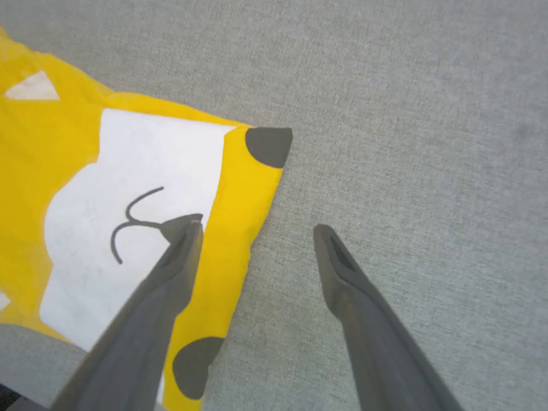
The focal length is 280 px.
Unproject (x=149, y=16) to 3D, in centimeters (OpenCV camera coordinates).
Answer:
(-8.5, -13.0, 18.3)

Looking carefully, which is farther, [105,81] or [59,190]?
[105,81]

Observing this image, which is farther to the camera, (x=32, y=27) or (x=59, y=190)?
(x=32, y=27)

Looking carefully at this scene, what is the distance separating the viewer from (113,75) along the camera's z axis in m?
0.173

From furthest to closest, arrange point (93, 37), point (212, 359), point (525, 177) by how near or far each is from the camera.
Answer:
point (93, 37) > point (525, 177) > point (212, 359)

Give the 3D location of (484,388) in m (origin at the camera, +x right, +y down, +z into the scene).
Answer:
(0.105, 0.091, 0.145)

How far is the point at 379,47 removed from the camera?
17.6 cm

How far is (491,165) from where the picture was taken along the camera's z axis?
160 millimetres

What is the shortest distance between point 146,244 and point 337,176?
108 mm

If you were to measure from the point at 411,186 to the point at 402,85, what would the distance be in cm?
6.1

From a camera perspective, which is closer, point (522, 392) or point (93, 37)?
point (522, 392)

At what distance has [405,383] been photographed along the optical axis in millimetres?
58

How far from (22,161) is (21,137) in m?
0.015

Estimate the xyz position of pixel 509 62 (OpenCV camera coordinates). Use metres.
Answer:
(0.141, -0.086, 0.175)

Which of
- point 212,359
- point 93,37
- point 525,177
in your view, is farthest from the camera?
point 93,37

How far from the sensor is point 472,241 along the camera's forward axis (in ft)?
0.503

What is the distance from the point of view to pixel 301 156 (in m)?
0.161

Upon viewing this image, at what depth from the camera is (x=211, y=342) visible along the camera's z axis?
0.444ft

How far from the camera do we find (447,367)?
146mm

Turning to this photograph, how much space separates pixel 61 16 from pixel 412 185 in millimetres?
264

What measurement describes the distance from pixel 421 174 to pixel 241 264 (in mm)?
108

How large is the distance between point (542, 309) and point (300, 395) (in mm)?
130

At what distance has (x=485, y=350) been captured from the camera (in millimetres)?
147
